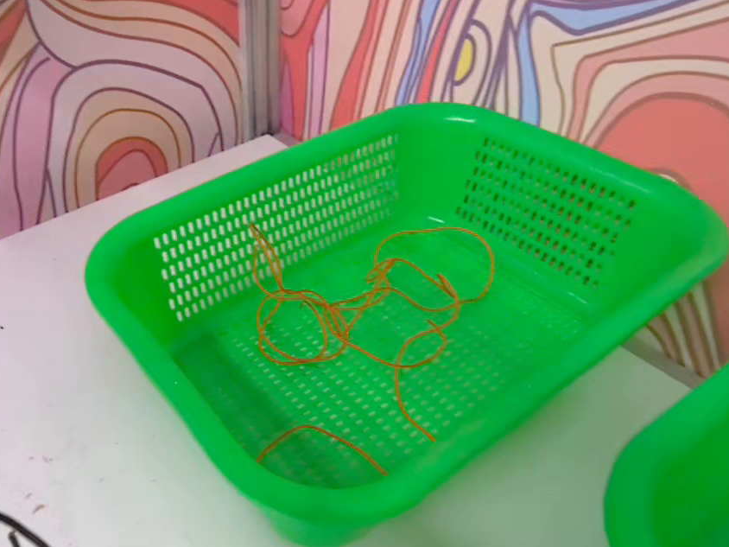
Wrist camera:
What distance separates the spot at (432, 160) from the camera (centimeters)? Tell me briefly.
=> The spot at (432, 160) is at a depth of 56.3 centimeters.
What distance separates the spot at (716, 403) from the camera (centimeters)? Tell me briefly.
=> The spot at (716, 403) is at a depth of 31.5 centimeters.
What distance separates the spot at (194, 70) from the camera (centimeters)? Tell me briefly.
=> The spot at (194, 70) is at a depth of 67.9 centimeters.
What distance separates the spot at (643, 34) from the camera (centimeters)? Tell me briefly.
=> The spot at (643, 34) is at a depth of 46.2 centimeters.
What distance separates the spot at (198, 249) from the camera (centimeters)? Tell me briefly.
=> The spot at (198, 249) is at a depth of 42.6 centimeters.
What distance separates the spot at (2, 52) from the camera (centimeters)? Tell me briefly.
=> The spot at (2, 52) is at a depth of 51.5 centimeters.
